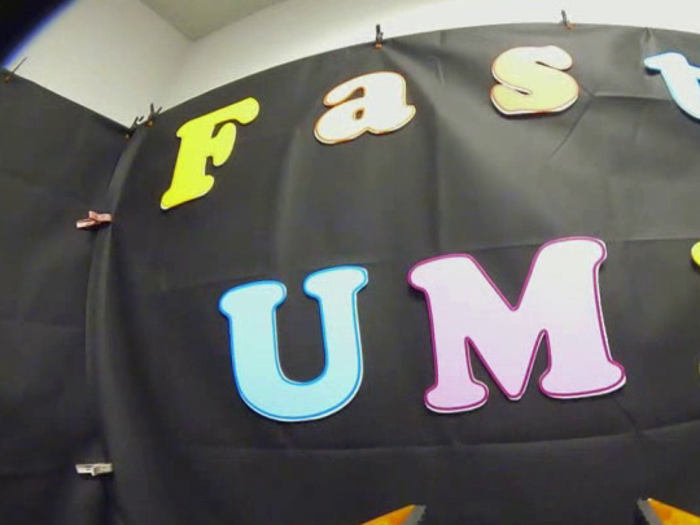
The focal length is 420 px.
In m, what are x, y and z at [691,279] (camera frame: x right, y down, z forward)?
(0.605, 0.010, 0.587)

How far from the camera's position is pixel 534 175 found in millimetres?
767

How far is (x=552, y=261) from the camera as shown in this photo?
0.699 m

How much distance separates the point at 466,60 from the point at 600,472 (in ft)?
3.540

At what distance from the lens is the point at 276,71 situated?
1.130 meters

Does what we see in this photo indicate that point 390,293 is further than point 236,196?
No

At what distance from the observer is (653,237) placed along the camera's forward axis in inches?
25.21

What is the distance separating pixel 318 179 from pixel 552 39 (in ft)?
2.293

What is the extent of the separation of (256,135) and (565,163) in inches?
29.64

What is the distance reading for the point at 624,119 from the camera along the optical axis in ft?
2.424

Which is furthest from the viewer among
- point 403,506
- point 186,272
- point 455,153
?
point 186,272

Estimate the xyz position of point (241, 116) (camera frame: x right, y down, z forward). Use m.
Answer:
(-0.341, -0.463, 1.100)

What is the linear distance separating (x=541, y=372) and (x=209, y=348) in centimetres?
70.8

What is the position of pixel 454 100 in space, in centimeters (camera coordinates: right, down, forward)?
(19.3, -42.3, 88.3)

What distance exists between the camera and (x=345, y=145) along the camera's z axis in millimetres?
944

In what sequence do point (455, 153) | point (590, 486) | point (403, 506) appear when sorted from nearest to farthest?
point (590, 486), point (403, 506), point (455, 153)

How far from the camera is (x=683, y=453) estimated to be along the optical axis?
1.615 ft

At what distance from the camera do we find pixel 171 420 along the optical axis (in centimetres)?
92.2

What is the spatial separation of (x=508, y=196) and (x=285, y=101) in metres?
0.673

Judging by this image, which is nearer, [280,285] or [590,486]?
[590,486]

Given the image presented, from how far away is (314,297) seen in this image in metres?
0.852

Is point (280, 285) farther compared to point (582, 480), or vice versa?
point (280, 285)

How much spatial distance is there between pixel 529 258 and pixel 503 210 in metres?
0.121
